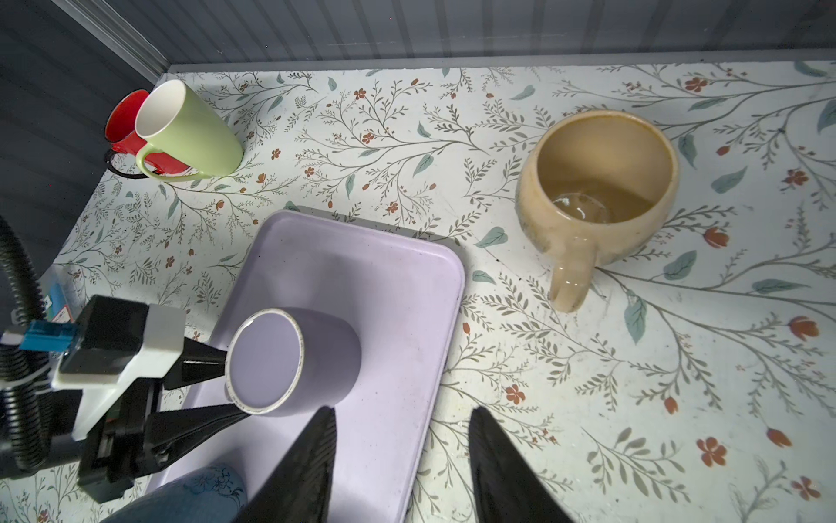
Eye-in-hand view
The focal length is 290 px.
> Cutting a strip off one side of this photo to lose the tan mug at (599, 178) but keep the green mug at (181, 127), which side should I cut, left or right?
right
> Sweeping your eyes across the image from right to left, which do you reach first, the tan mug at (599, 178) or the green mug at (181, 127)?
the tan mug
